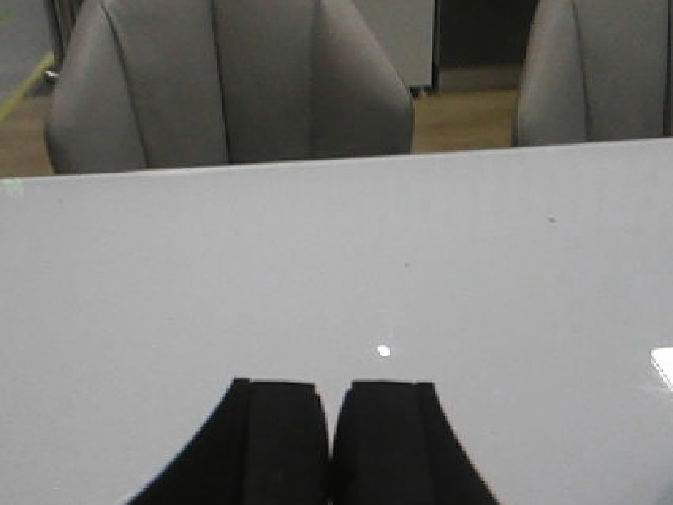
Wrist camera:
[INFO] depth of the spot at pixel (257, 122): 111.3 centimeters.
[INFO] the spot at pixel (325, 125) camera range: 108.7 centimeters.
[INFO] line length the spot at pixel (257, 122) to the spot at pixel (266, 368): 62.6 centimeters.
